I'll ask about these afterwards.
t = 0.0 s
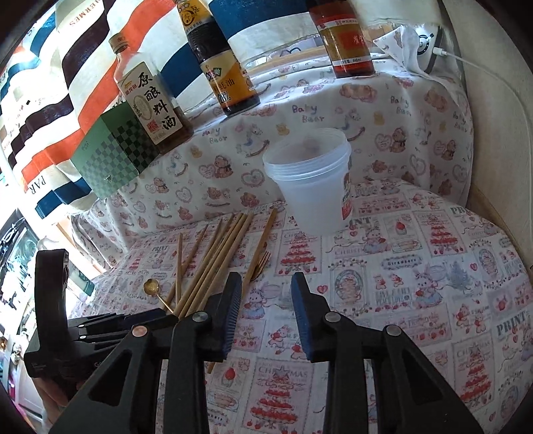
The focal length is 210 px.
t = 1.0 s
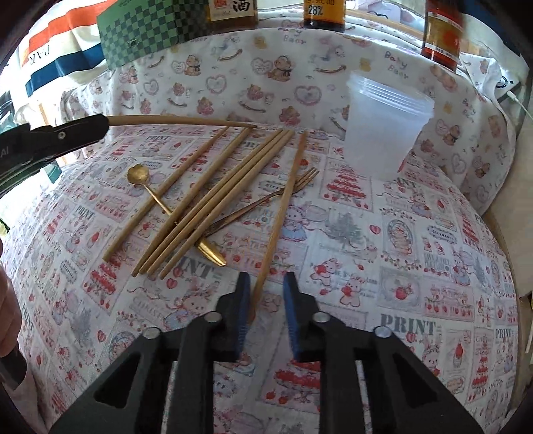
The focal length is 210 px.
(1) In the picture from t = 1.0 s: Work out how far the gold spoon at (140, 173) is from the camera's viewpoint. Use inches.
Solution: I'd estimate 7.6 in.
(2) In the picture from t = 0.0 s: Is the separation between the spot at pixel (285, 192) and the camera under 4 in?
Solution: no
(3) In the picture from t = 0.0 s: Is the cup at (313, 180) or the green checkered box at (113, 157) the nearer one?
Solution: Pretty sure it's the cup.
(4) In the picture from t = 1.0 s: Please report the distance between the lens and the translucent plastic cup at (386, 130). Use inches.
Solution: It's roughly 5.9 in from the lens.
